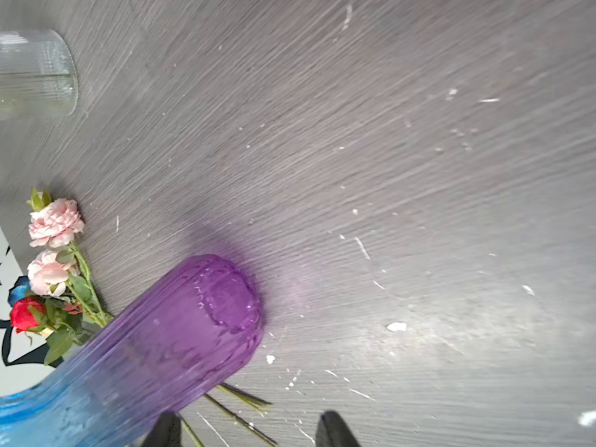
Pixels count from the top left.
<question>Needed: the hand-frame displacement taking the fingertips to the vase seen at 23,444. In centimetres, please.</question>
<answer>Approximately 12.7 cm to the left, 11.0 cm down and 7.1 cm forward.</answer>
